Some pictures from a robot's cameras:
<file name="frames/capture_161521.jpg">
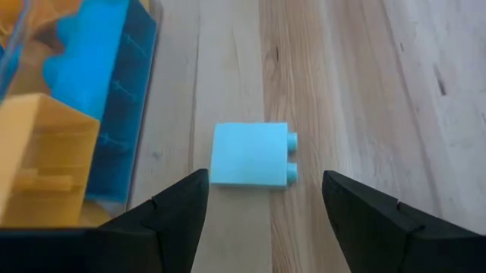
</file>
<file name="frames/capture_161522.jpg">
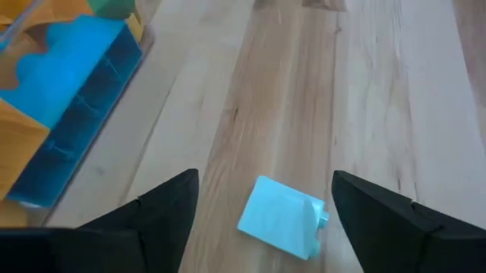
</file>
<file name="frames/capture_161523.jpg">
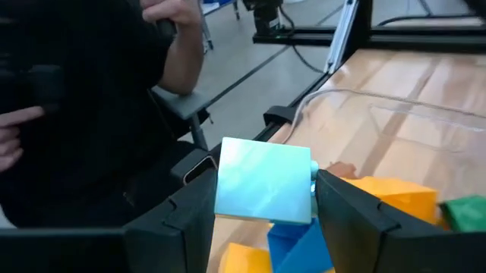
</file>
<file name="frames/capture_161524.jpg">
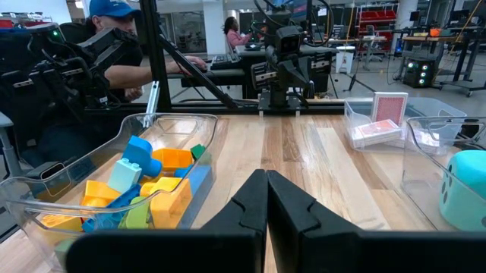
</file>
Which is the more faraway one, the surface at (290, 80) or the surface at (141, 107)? It would be the surface at (141, 107).
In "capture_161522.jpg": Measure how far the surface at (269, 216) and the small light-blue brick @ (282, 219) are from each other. I'd say 0.7 cm.
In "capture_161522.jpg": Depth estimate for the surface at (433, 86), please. That's 18.4 cm.
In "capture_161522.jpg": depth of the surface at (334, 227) Its depth is about 14.3 cm.
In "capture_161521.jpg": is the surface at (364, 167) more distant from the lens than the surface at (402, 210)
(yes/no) yes
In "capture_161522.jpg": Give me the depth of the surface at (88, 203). Estimated at 15.4 cm.
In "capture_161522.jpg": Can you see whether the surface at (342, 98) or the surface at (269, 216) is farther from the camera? The surface at (342, 98) is further away.
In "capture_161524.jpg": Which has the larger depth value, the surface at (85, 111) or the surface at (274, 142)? It's the surface at (85, 111).
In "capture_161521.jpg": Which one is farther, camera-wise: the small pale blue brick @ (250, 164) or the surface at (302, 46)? Farther: the surface at (302, 46)
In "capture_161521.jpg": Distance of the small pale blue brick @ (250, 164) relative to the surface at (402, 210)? roughly 7.0 cm
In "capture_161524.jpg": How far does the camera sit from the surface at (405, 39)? It's about 415.4 cm away.
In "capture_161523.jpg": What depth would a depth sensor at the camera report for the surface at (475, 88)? Estimated at 33.4 cm.
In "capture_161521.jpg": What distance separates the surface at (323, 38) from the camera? About 15.4 cm from the camera.
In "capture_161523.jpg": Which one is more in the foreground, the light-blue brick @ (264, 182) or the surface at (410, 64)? The nearer one is the light-blue brick @ (264, 182).
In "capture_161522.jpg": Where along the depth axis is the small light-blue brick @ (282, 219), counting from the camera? 13.1 cm from the camera.
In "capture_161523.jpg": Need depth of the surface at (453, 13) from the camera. Looks like 49.6 cm.
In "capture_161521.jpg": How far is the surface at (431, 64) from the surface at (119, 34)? I get 17.7 cm.
